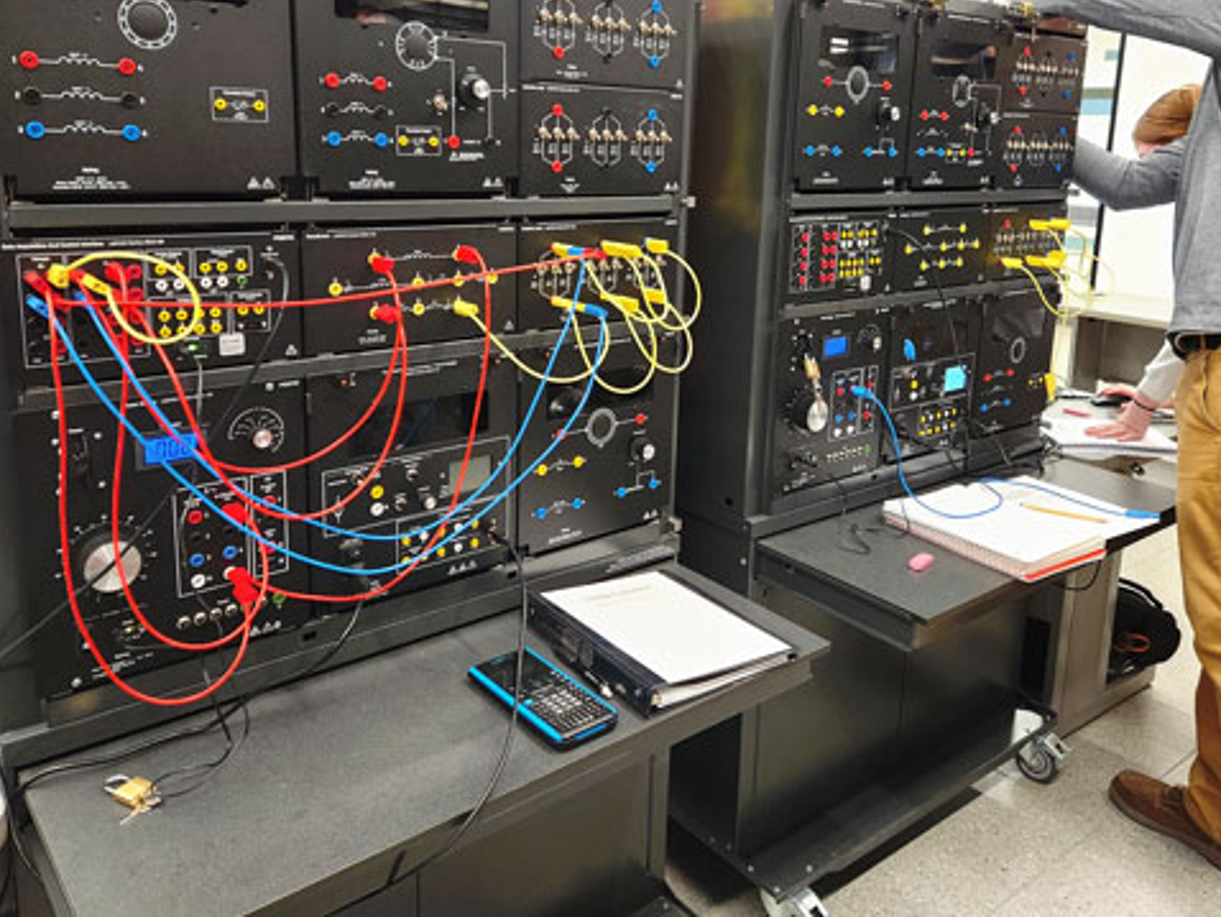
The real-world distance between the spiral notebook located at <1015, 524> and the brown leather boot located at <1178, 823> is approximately 72 centimetres.
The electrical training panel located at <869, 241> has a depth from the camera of 221 centimetres.
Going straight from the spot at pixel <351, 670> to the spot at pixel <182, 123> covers 69 centimetres.
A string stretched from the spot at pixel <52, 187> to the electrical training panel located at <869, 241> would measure 124 centimetres.
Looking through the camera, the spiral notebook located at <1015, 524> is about 220 centimetres away.
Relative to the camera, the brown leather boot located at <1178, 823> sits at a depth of 247 centimetres.
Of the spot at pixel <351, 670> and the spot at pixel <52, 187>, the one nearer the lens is the spot at pixel <52, 187>.
